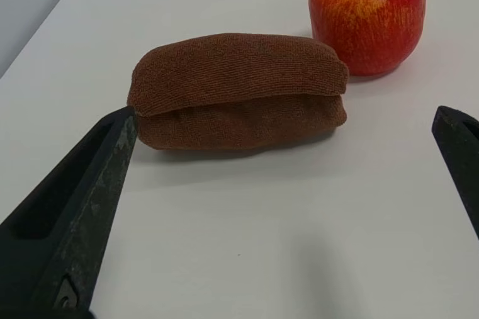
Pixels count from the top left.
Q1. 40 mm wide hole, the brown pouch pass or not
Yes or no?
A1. no

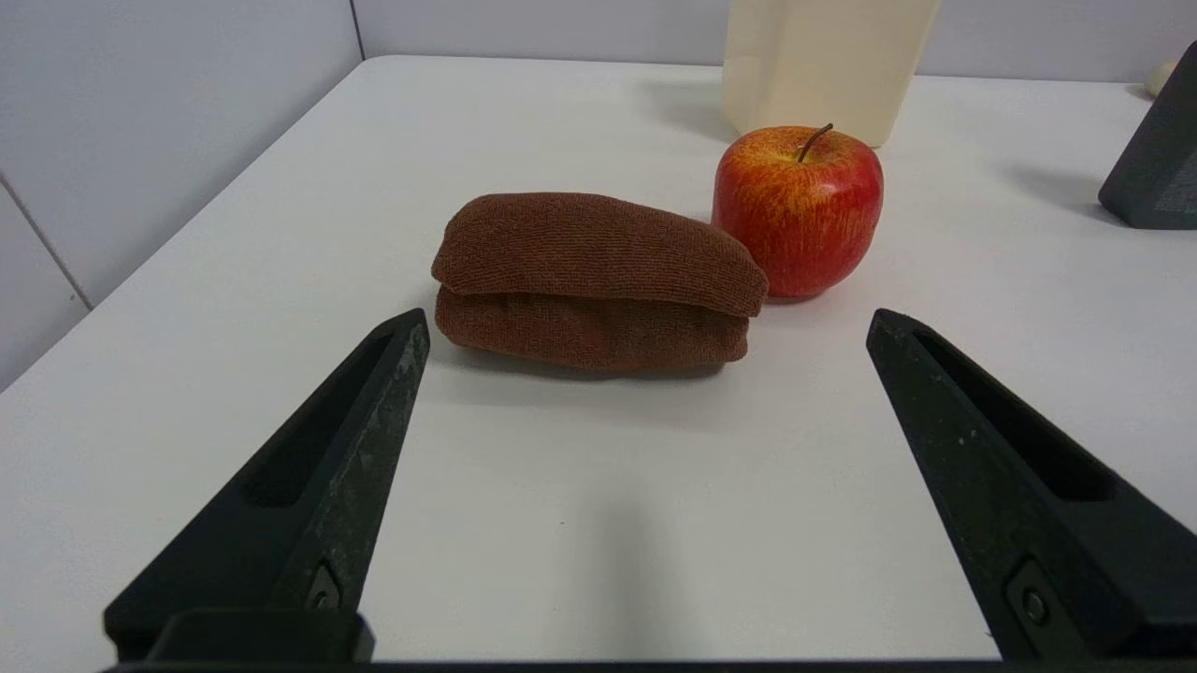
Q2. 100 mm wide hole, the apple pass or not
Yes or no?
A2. yes

